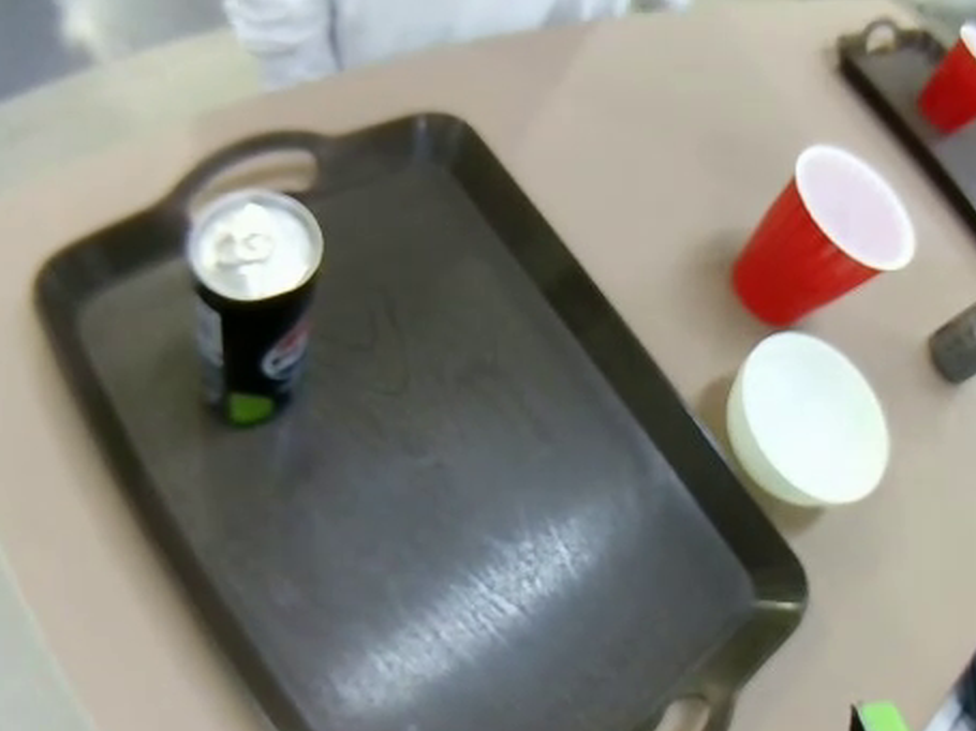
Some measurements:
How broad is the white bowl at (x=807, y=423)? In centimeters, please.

11.3cm

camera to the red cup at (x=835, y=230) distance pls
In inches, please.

19.0in

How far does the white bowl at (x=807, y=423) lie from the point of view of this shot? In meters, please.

0.467m

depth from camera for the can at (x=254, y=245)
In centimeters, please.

27.7cm

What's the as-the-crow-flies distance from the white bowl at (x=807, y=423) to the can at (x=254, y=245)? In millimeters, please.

332mm

